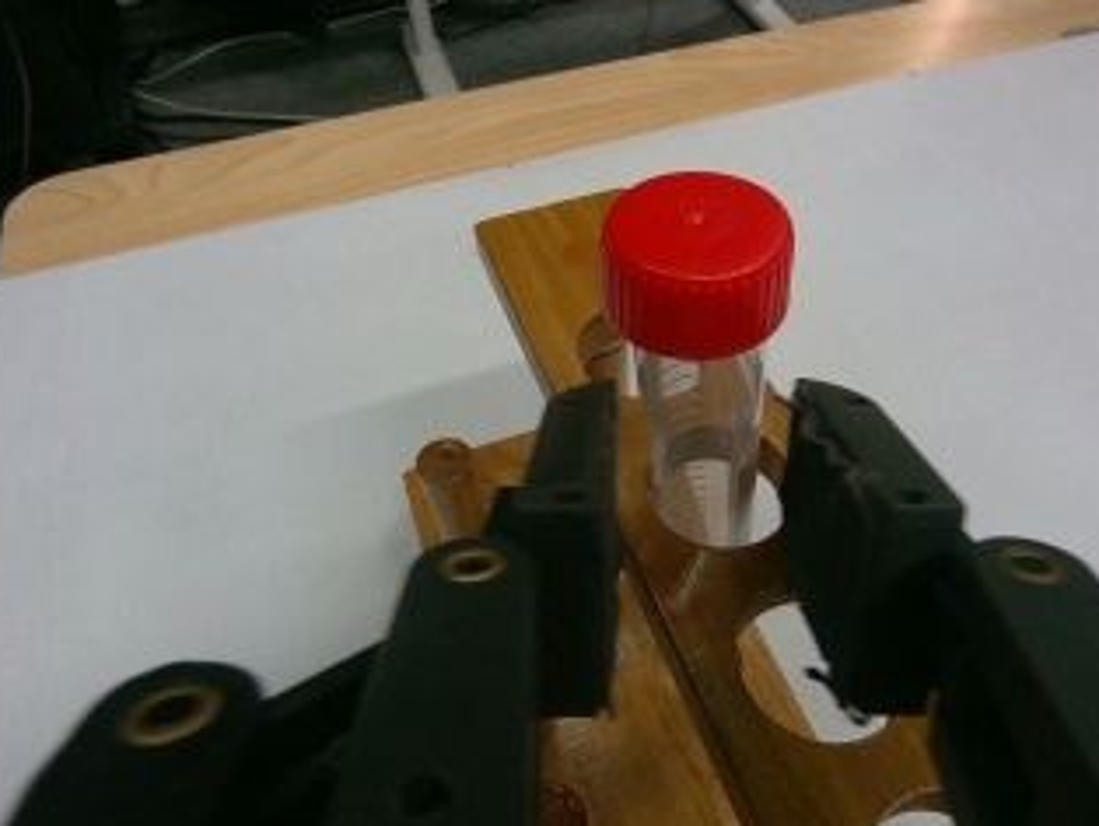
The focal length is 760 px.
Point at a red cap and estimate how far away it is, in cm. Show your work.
Pixel: (698, 229)
Opposite edges: (698, 173), (698, 358)
Span in pixels = 358 - 173 = 185 px
Physical span ≈ 1.8 cm
Distance from the camera = focal length × physical span / span in pixels = 760 × 1.8 / 185 = 7.4 cm
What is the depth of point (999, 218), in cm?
29.3
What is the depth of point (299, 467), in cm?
21.8
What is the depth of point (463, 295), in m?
0.262
